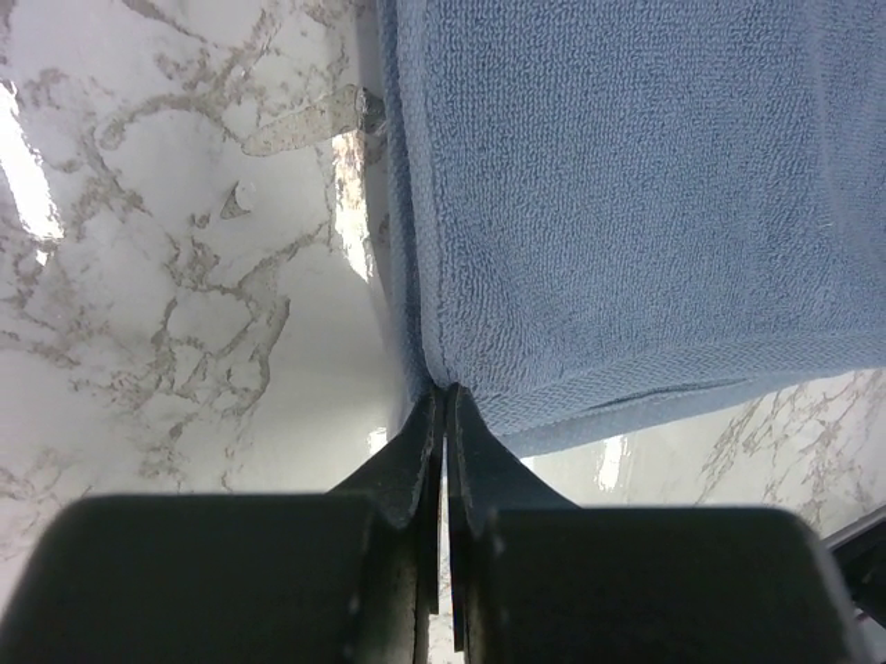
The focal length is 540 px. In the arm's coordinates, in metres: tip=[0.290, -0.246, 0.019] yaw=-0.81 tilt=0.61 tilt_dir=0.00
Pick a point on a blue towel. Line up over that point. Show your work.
Blue towel: pixel (638, 187)
Spot straight below the gripper: (428, 383)
Error right in the image: about 0.065 m
Error up in the image: about 0.052 m
Image right, in the arm's axes = (cos(yaw), sin(yaw)) = (cos(-0.81), sin(-0.81)) = (0.689, -0.724)
Image up, in the arm's axes = (-sin(yaw), cos(yaw)) = (0.724, 0.689)
Move = error right * image right + error up * image up = 0.065 * (0.689, -0.724) + 0.052 * (0.724, 0.689) = (0.082, -0.011) m
Target = tip + move = (0.290, -0.246) + (0.082, -0.011) = (0.372, -0.257) m
Length of the move = sqrt(0.082^2 + (-0.011)^2) = 0.083 m
Already lined up (within 0.02 m)? 0.083 >= 0.02, so no
